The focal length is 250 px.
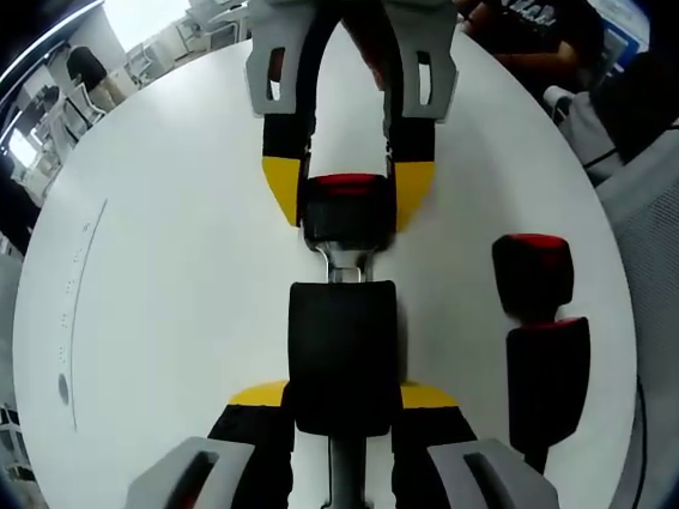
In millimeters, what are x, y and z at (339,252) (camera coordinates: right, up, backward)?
(0, 1, -138)

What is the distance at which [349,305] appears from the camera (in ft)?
0.355

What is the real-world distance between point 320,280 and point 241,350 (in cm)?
6.6

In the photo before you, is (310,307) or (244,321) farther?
(244,321)

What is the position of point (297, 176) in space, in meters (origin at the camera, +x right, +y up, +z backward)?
(-0.022, 0.040, -0.125)

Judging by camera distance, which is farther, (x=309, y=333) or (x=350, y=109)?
(x=350, y=109)

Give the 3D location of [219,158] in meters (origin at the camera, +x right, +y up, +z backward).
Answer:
(-0.113, 0.091, -0.210)

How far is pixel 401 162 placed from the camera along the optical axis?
0.390 ft

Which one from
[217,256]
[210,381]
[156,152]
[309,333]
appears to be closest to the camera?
[309,333]

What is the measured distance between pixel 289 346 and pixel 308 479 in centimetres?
9.0

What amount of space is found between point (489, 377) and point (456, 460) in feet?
0.304

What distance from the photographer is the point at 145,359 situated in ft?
0.463

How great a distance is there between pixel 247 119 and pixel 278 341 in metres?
0.225

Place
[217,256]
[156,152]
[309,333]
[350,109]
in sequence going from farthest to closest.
[156,152]
[350,109]
[217,256]
[309,333]

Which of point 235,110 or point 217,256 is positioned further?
point 235,110

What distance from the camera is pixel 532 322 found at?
0.116m

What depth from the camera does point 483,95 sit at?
0.714ft

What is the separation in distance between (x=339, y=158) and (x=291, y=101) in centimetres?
8.9

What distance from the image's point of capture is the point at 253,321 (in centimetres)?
14.6

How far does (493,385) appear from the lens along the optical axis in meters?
0.114

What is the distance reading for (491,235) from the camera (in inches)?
5.94

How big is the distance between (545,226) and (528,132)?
12.2cm

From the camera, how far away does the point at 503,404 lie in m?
0.108
